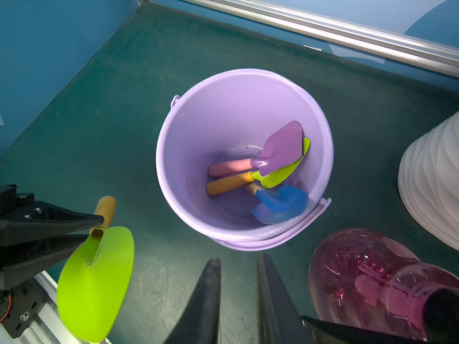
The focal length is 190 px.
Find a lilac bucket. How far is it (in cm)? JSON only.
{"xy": [222, 119], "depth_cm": 32.6}
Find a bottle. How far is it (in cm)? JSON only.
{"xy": [375, 289], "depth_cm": 19.3}
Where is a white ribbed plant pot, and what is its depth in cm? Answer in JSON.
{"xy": [451, 166], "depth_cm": 24.0}
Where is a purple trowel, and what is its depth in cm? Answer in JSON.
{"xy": [281, 152], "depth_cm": 28.6}
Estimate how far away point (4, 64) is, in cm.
46.3
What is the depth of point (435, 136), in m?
0.279
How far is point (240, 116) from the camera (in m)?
0.323
